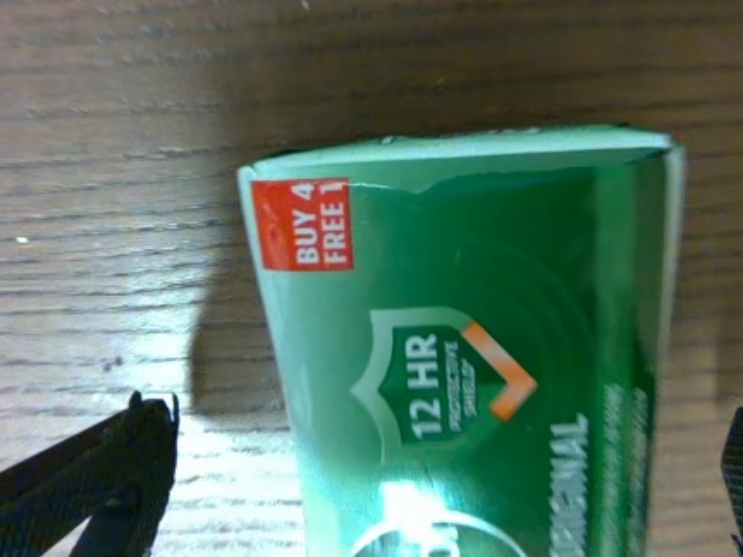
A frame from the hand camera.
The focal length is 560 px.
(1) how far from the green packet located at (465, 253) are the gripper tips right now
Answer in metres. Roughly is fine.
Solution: My estimate: 0.04 m.
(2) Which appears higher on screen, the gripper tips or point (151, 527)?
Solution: The gripper tips are higher in the image.
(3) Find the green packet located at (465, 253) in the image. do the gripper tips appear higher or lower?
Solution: The gripper tips are lower in the image.
